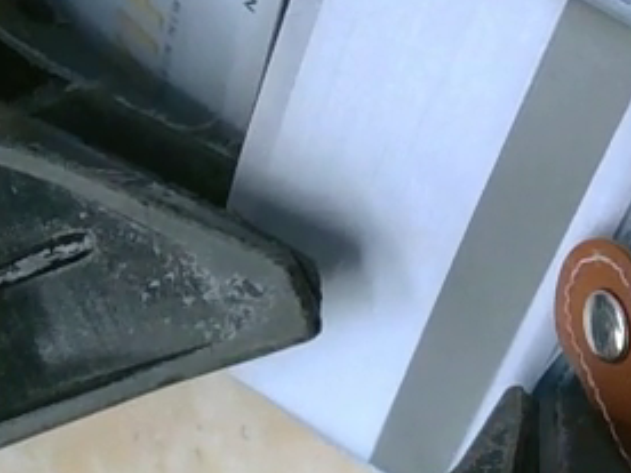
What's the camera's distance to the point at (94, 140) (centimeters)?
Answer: 18 cm
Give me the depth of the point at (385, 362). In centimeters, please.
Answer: 16 cm
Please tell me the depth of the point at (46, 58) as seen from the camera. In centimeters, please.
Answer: 18 cm
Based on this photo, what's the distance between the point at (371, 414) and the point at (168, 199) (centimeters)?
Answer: 5 cm
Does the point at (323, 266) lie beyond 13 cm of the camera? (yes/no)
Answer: yes
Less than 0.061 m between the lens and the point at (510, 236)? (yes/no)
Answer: no
